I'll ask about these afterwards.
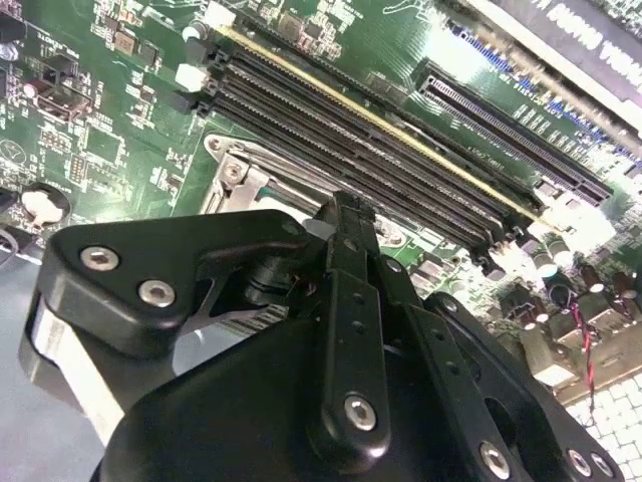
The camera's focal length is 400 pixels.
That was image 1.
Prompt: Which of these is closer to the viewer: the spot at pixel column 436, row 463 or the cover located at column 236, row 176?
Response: spot at pixel column 436, row 463

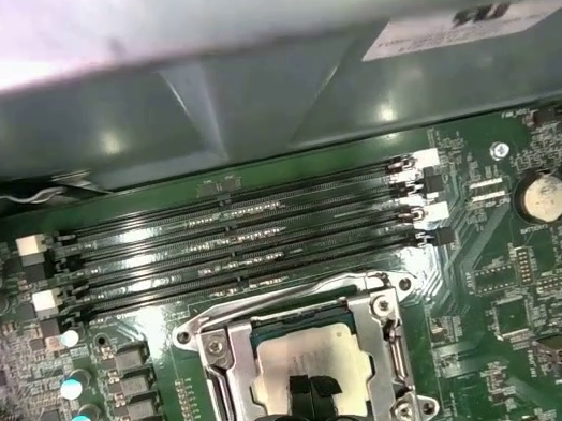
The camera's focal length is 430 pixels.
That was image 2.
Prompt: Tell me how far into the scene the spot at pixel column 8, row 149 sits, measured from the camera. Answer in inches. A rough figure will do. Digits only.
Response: 4

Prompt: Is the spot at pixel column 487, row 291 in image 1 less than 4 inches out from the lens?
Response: no

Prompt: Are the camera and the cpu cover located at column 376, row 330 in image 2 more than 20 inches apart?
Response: no

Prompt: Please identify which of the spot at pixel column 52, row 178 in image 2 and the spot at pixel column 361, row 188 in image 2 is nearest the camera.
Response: spot at pixel column 52, row 178 in image 2

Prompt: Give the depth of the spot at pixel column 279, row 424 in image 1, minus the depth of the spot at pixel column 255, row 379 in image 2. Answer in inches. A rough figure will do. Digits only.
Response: -4

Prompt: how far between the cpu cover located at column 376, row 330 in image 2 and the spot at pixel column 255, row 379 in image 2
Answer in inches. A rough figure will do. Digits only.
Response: 2

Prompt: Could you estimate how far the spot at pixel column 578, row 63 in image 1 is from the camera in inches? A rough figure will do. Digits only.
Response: 3

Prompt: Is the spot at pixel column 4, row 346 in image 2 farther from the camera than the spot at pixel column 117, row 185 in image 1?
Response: no

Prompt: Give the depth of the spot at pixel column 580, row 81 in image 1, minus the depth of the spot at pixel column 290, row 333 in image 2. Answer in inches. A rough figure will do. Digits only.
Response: -4

